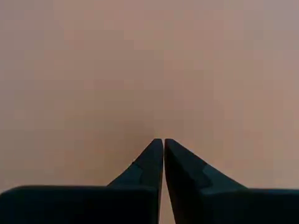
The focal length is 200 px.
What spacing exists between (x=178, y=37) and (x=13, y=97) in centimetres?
10.6

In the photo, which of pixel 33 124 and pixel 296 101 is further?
pixel 296 101

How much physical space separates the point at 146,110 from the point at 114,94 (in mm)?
21

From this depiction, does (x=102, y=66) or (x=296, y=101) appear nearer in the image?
(x=102, y=66)

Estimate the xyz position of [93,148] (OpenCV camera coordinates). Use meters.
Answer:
(-0.032, 0.021, 0.113)

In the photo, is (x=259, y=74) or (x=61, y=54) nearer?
(x=61, y=54)

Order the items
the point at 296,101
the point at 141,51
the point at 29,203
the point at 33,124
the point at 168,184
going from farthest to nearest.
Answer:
the point at 296,101
the point at 141,51
the point at 33,124
the point at 168,184
the point at 29,203

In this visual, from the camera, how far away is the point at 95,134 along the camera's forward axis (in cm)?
11.4

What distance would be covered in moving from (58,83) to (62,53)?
1.8 cm

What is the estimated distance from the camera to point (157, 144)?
0.097m

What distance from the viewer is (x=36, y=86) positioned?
0.111 metres

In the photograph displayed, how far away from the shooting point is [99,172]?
112mm

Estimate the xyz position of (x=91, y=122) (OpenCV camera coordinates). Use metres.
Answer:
(-0.033, 0.006, 0.115)

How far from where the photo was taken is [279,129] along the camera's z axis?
142 millimetres

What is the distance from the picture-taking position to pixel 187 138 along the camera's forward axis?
126mm

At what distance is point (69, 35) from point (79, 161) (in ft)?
0.243

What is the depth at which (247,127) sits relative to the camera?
13.7cm

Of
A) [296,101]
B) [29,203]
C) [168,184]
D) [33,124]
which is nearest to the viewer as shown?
[29,203]

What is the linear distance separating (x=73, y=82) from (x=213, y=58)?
0.306 feet

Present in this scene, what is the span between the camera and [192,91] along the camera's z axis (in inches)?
5.19

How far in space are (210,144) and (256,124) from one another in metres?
0.038

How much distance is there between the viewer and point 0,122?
4.13 inches

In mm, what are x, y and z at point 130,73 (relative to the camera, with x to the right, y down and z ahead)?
(-12, -24, 124)
